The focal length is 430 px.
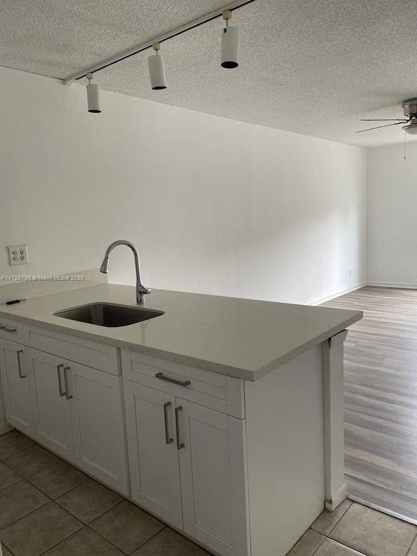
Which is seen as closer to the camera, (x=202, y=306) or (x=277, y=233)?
(x=202, y=306)

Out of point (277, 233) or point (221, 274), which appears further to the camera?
point (277, 233)

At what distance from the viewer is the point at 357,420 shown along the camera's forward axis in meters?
2.69

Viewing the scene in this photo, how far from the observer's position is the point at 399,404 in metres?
2.88

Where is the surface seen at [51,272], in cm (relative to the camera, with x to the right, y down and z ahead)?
(-104, -3, 282)

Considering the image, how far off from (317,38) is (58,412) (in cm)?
247

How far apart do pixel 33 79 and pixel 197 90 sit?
117cm

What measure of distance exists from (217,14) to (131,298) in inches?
60.7

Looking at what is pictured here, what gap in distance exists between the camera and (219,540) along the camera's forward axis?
4.95ft

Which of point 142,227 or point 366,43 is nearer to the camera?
point 366,43

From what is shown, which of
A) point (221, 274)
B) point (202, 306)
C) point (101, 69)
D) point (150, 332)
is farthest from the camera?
point (221, 274)

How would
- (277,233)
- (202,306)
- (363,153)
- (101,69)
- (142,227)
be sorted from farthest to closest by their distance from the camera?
(363,153) > (277,233) > (142,227) > (101,69) > (202,306)

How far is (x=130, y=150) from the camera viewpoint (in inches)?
128

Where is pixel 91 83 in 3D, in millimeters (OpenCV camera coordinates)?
(-806, -1343, 2939)

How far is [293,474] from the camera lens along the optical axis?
1642mm

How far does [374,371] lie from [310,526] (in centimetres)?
198

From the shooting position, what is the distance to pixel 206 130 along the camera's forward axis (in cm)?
395

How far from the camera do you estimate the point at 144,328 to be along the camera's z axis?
1.84m

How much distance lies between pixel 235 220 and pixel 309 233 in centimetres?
171

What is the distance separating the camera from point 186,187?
12.3 ft

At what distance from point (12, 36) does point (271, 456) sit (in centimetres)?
233

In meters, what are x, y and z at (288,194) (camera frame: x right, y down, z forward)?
(0.98, -1.02, 5.20)

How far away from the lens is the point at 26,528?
184cm
